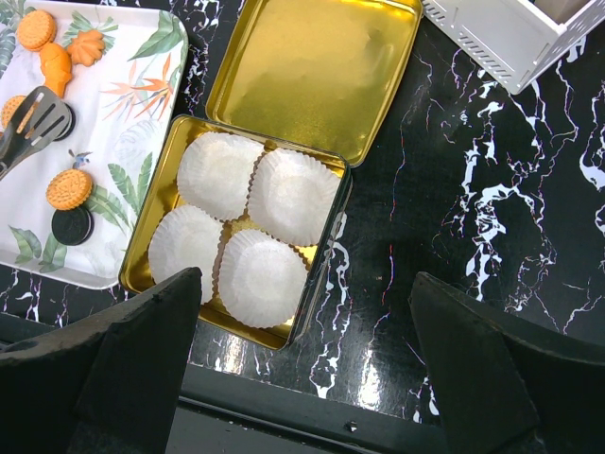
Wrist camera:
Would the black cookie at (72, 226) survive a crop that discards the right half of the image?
Yes.
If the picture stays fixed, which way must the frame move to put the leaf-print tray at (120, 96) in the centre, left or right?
Left.
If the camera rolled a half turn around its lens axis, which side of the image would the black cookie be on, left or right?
Right.
